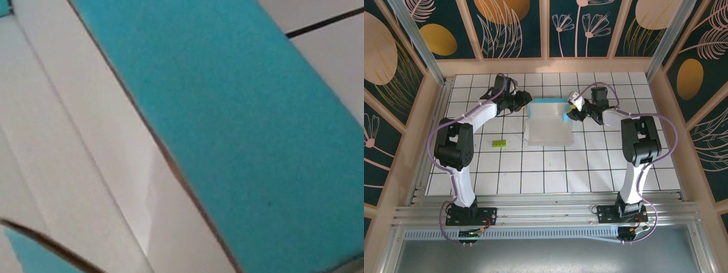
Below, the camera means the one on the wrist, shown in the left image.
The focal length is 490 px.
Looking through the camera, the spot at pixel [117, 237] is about 0.185 m away.
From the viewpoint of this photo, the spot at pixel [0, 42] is 0.234 m away.
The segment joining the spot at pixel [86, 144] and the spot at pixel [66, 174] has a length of 0.016 m.
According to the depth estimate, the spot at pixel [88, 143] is 0.201 m from the camera.
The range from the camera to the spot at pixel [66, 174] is 0.198 m.
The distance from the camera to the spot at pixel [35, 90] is 0.220 m.
